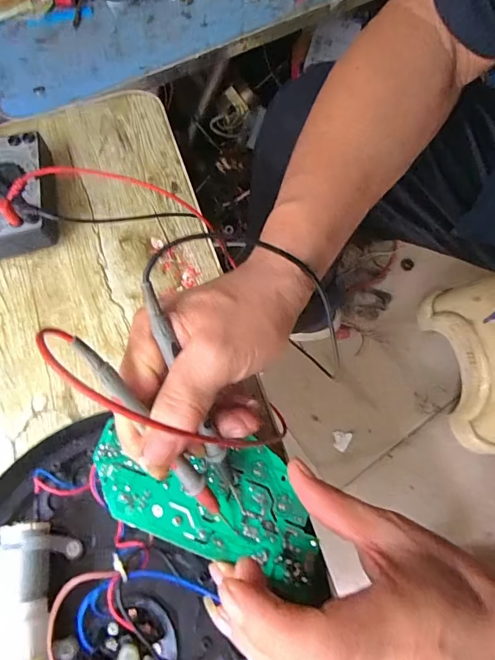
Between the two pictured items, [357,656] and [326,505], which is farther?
[326,505]

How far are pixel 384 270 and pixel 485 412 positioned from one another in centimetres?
32.1

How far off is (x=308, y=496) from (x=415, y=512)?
0.570m

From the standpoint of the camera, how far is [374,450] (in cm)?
78.7

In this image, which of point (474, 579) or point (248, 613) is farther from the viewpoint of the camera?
point (474, 579)

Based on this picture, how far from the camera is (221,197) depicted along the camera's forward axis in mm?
807

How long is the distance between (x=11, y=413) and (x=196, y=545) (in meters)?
0.176

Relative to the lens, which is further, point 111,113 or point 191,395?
point 111,113

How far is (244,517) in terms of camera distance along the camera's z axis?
10.61 inches

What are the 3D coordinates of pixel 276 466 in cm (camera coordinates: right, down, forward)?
(1.7, 8.3, 27.8)

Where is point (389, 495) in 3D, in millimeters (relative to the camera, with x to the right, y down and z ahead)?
(230, 267, 755)

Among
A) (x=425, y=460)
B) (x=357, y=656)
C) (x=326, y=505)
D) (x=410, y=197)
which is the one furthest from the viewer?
(x=425, y=460)

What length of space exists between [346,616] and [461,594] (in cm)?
6.5

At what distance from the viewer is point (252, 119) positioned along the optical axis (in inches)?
30.24

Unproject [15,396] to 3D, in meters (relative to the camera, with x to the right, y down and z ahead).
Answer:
(-0.182, 0.052, 0.333)

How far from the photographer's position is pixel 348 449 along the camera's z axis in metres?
0.781

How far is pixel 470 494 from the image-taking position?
76.7 cm

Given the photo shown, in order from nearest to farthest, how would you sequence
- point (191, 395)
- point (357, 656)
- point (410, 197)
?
point (357, 656), point (191, 395), point (410, 197)

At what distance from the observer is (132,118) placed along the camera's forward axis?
419 mm

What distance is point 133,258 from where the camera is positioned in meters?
0.369

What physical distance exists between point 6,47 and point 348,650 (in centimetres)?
62.1

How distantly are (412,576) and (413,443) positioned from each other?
62.9 centimetres

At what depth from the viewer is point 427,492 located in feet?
2.502
